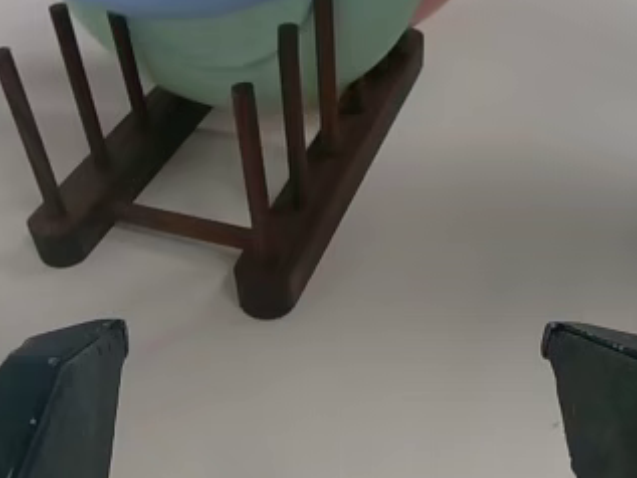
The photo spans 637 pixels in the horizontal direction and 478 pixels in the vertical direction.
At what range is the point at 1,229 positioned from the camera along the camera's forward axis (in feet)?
1.11

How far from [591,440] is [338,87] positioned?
25.8cm

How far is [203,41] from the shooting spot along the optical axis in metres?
0.33

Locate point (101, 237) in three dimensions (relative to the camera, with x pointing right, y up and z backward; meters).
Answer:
(-0.091, 0.000, -0.330)

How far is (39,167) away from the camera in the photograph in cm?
30.0

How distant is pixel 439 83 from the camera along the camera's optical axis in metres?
0.40

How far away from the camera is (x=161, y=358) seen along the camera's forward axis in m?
0.28

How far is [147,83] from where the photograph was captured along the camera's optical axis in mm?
389

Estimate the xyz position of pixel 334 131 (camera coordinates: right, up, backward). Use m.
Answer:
(0.006, 0.043, -0.326)

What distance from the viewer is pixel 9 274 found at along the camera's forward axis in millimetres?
317

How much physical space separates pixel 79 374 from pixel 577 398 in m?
0.06

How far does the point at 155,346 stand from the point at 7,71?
109 mm

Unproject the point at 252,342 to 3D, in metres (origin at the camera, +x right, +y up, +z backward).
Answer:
(-0.024, -0.038, -0.285)

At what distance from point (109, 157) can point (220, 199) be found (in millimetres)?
51

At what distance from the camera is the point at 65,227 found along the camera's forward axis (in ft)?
1.02

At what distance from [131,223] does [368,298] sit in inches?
4.21

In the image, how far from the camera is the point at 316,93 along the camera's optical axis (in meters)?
0.34

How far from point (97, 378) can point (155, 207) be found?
247 mm
